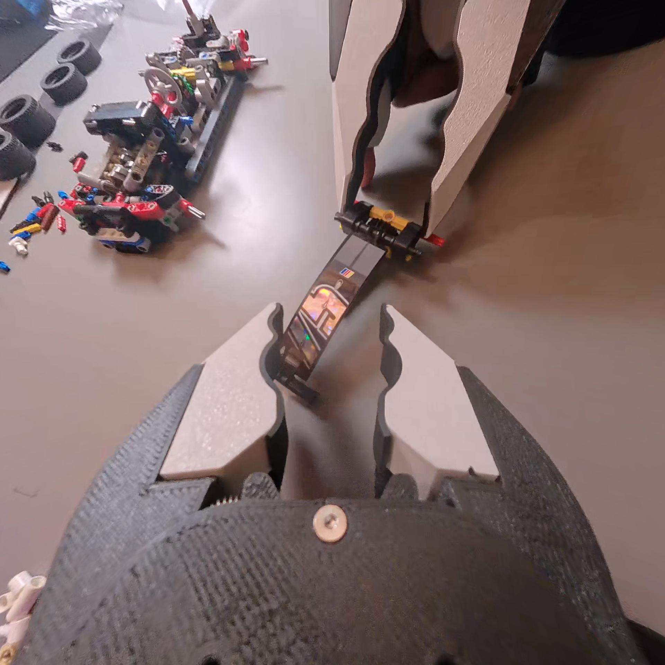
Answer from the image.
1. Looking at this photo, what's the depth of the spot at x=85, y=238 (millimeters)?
Roughly 230 mm from the viewpoint.
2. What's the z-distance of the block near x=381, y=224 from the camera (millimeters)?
161 mm.
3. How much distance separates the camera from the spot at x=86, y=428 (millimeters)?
It's roughly 173 mm from the lens.
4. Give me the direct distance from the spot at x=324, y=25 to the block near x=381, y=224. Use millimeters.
Somewhere around 265 mm.
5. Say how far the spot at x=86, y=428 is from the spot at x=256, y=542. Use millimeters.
~189 mm
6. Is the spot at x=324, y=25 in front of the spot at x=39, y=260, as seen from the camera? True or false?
false
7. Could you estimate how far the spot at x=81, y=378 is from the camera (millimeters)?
186 mm.
